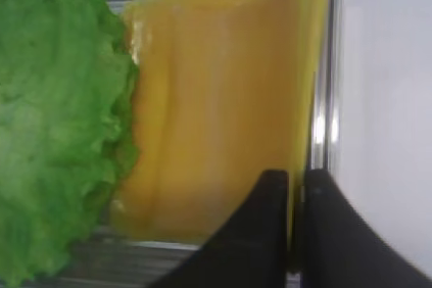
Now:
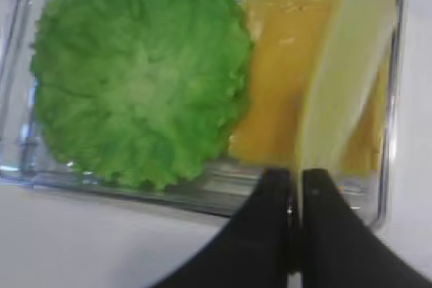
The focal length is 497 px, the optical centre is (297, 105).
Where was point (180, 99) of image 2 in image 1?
[42, 153]
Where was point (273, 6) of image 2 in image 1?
[165, 13]
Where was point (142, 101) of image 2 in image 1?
out of view
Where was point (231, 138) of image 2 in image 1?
[115, 204]
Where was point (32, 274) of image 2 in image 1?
out of view
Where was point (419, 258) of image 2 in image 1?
out of view
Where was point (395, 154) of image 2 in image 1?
hidden
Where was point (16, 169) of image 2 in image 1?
out of view
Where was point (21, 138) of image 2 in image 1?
out of view
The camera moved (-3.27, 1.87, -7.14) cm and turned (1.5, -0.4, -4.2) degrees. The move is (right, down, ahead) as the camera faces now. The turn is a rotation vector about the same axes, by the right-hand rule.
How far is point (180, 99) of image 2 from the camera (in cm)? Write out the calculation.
In image 1: (42, 153)
Lens distortion: small
Corrected for the turn = (42, 153) rotated by (-1.5, 0.4, 4.2) degrees = (42, 147)
Shift in x = 42 - 180 = -138 px
Pixels from centre = 42 - 297 = -255 px
Depth = (focal length · move right - pixels from centre · move ahead) / shift = (497 · (-3.27) - (-255) · (-7.14)) / (-138) = (-1625.19 - 1820.7) / (-138) = -3445.89 / (-138) = 25.0 cm
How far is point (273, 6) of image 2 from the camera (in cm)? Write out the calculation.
In image 1: (165, 13)
Lens distortion: small
Corrected for the turn = (165, 13) rotated by (-1.5, 0.4, 4.2) degrees = (176, 17)
Shift in x = 176 - 273 = -97 px
Pixels from centre = 176 - 297 = -121 px
Depth = (focal length · move right - pixels from centre · move ahead) / shift = (497 · (-3.27) - (-121) · (-7.14)) / (-97) = (-1625.19 - 863.94) / (-97) = -2489.13 / (-97) = 25.7 cm
